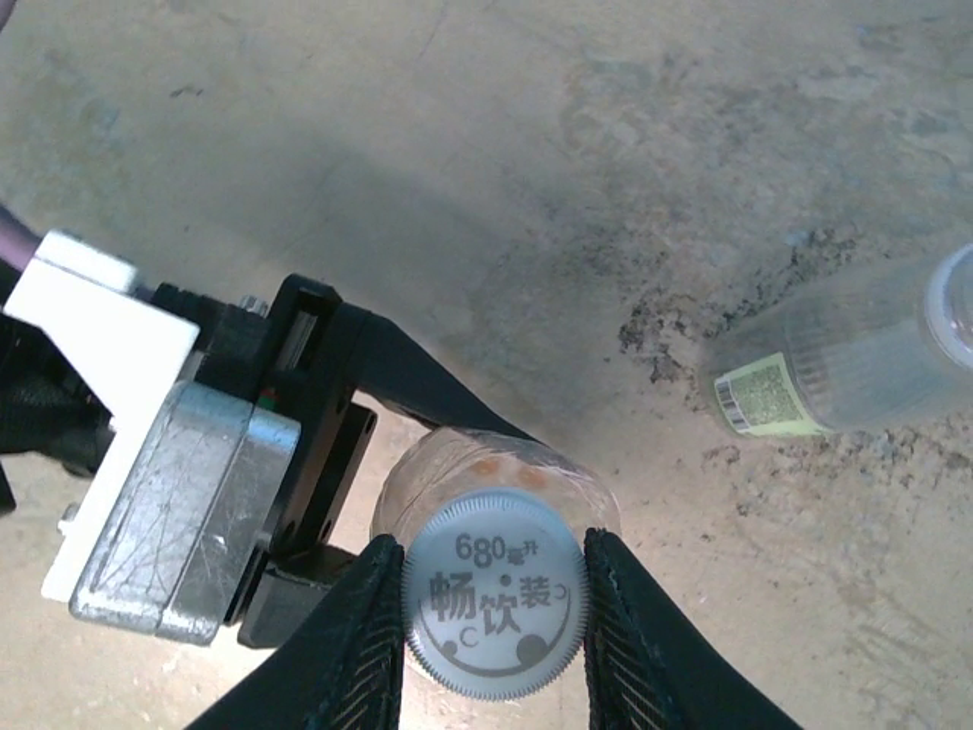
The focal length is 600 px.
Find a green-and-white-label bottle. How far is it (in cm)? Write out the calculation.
Pixel: (852, 367)
Endpoints: (826, 278), (879, 430)
Apparent size = √((879 − 826)² + (430 − 278)²) = 161 px
Physical size ≈ 5.9 cm
Depth = focal length × physical size ÷ apparent size = 600 × 5.9 ÷ 161 = 22.0 cm
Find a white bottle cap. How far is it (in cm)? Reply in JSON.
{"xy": [496, 613], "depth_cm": 9.0}
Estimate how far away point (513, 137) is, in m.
0.379
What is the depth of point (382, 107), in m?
0.385
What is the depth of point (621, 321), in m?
0.358
